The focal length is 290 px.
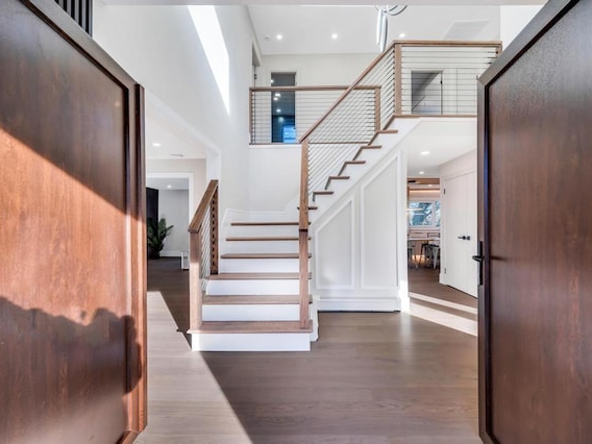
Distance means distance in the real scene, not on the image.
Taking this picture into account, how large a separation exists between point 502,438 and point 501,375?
29 cm

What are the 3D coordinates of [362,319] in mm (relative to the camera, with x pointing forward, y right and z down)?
(3422, 784, 1148)

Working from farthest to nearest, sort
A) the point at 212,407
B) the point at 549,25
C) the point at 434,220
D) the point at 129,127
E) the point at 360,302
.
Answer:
the point at 434,220
the point at 360,302
the point at 212,407
the point at 129,127
the point at 549,25

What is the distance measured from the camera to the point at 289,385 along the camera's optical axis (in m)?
2.07

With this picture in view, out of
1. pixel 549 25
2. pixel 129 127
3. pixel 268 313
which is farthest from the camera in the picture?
pixel 268 313

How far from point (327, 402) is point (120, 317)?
1.34 m

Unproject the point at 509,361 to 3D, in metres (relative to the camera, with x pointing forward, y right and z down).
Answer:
(1.25, 0.93, 0.61)

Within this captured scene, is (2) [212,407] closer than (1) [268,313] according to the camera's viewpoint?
Yes

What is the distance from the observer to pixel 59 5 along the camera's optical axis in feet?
3.84

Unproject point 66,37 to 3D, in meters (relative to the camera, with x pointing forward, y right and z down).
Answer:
(1.12, -0.86, -0.69)

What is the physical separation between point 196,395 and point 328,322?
1683mm

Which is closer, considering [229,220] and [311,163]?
[229,220]

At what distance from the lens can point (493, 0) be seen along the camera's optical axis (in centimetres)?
149

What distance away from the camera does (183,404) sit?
191 centimetres

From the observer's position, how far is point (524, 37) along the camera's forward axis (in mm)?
1112

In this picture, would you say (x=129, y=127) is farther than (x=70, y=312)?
Yes

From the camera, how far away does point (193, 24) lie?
2.87 meters

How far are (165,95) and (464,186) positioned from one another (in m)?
4.54

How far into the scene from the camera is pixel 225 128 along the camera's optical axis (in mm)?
3808

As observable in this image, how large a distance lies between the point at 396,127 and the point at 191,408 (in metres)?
3.69

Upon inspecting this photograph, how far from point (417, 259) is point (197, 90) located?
25.5 ft

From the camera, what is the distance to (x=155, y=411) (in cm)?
185

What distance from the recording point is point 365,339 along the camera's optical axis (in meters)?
2.83
